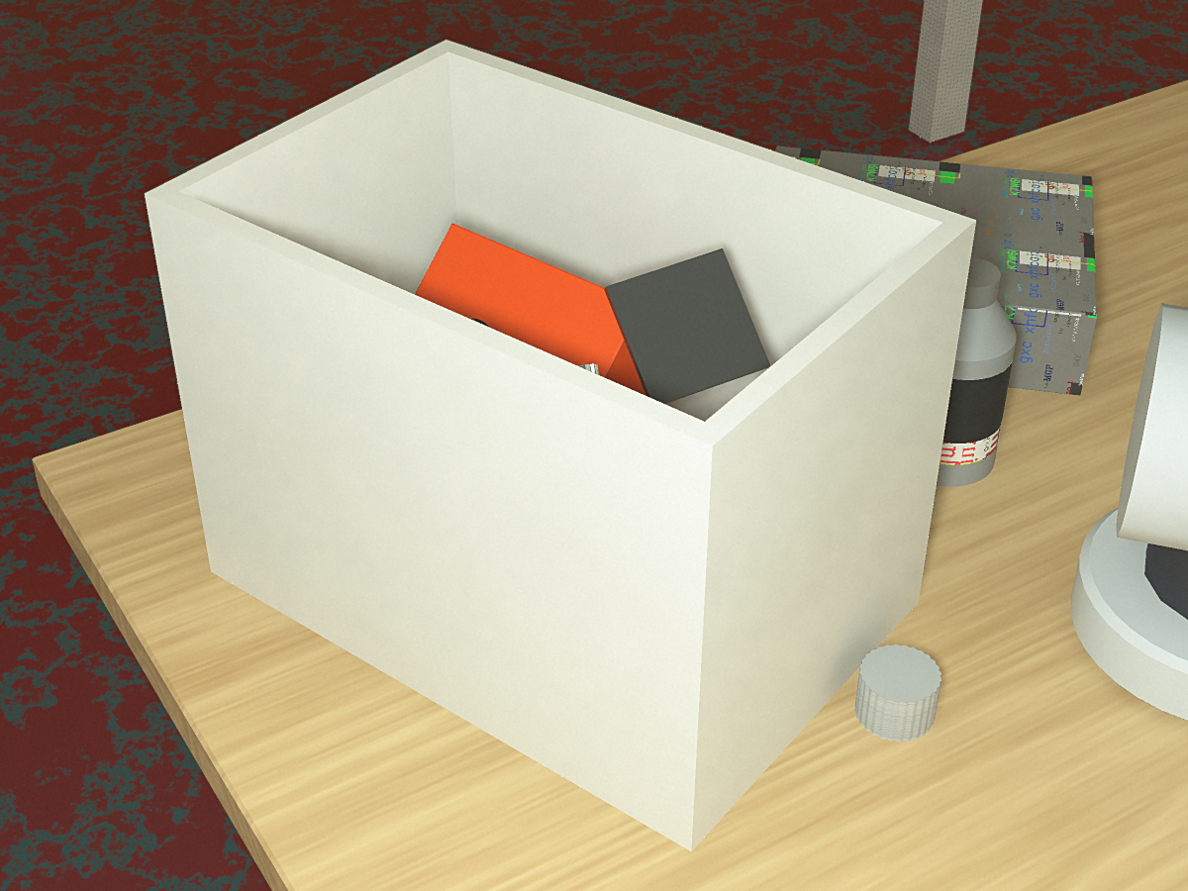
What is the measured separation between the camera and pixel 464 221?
3.082ft

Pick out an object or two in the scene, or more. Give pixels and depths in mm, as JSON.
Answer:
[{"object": "tile", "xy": [687, 327], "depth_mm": 764}]

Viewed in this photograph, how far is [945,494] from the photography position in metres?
0.95

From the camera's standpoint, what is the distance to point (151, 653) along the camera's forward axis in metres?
0.86

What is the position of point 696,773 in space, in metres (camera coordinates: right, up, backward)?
(0.042, -0.136, -0.729)

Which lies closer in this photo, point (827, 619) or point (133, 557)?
point (827, 619)

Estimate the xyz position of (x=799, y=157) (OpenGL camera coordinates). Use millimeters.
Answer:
(133, 186, -1138)

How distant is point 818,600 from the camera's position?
2.521 feet

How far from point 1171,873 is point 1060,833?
0.157 ft

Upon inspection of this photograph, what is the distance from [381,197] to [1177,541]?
416mm

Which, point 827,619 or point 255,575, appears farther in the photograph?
point 255,575

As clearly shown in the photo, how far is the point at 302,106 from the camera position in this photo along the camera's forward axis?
3.21 metres

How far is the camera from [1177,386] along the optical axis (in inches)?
29.80

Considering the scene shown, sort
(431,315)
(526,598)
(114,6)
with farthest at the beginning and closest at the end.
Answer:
(114,6) → (526,598) → (431,315)

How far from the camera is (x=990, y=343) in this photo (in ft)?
2.98

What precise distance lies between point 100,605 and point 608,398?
1626 mm

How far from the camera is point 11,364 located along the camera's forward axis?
2.55m

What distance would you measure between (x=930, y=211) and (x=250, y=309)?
0.30m
